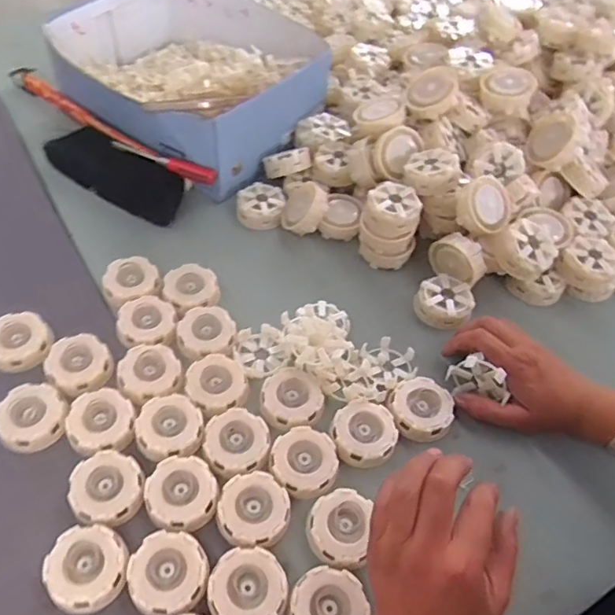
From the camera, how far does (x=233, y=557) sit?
1.359 feet

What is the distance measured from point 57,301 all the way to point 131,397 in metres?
0.178

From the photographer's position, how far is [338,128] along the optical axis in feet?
2.410

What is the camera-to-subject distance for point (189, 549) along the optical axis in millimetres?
412

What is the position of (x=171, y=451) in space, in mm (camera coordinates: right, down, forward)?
(-123, 130, 469)

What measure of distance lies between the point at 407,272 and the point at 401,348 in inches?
4.63

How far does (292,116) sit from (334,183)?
115mm

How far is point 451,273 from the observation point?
0.631 metres

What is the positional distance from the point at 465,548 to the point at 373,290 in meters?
0.349

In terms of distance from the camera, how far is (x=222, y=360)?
52.8 cm

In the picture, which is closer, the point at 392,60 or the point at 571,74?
the point at 571,74

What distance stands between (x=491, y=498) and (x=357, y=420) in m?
0.162

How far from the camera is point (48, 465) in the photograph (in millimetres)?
538

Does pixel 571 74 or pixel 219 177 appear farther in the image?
pixel 571 74

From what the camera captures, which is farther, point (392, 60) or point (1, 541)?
point (392, 60)

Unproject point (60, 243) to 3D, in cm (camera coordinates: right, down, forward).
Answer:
(-30.0, -7.7, 63.8)

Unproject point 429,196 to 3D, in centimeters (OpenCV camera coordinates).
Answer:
(13.7, -12.6, 63.1)

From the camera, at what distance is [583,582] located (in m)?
0.459

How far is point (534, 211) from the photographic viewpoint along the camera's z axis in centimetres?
65.7

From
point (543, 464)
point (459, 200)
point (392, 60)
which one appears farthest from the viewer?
point (392, 60)

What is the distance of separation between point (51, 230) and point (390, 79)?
0.521 m

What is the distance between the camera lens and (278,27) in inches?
31.14

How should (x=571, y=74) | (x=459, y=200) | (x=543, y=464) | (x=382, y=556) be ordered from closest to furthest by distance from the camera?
(x=382, y=556), (x=543, y=464), (x=459, y=200), (x=571, y=74)
